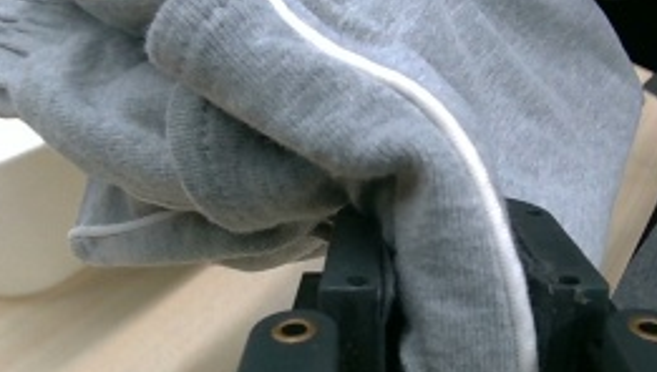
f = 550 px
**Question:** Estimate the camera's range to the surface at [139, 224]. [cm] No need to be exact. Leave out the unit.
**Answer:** 16

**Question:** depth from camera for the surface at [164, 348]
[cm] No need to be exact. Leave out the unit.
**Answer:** 27

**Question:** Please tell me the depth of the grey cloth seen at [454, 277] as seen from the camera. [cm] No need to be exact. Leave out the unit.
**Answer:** 8

